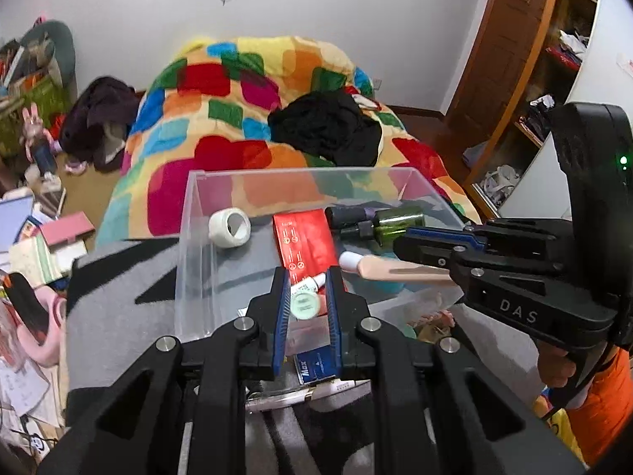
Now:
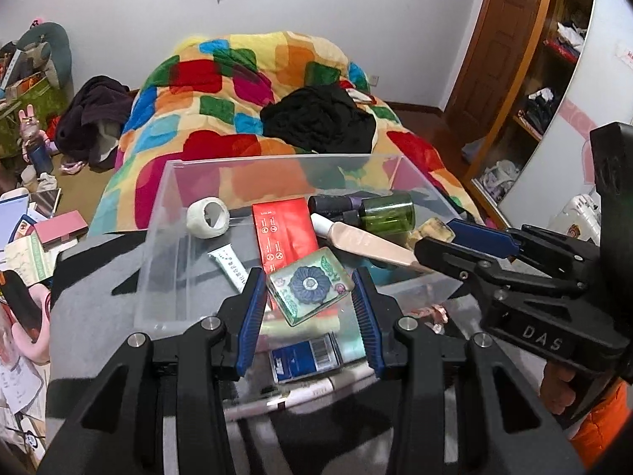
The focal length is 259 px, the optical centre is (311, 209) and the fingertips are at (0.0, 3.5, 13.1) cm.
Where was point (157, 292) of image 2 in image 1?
[187, 299]
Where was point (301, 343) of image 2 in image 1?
[325, 347]
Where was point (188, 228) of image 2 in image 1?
[210, 238]
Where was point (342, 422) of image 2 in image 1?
[361, 418]
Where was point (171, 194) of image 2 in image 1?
[194, 203]
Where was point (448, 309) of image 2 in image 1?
[455, 314]
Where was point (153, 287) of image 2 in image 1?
[187, 297]
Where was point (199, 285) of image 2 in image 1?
[223, 294]
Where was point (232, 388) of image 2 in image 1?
[260, 389]
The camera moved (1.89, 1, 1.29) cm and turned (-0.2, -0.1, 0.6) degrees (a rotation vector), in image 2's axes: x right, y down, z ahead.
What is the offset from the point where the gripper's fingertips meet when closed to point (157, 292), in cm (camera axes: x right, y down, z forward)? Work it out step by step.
In image 1: (187, 299)
Lens distortion: too large to triangulate
Depth by eye ≈ 13.4 cm
Right of the camera ≈ -9.5 cm
Down from the camera ≈ 5.1 cm
From the fingertips = (right, down, depth) − fingertips = (-9.5, 5.1, 13.4) − (0.0, 3.5, 13.1) = (-9.5, 1.6, 0.3) cm
Would closing now pinch that exact spot? no
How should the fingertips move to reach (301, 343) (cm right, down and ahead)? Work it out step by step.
In image 1: (325, 347)
Lens distortion: too large to triangulate
Depth by eye ≈ 16.6 cm
Right of the camera ≈ -0.7 cm
Down from the camera ≈ 9.5 cm
From the fingertips = (right, down, depth) − fingertips = (-0.7, 9.5, 16.6) − (0.0, 3.5, 13.1) = (-0.7, 6.0, 3.5) cm
Would closing now pinch that exact spot? no
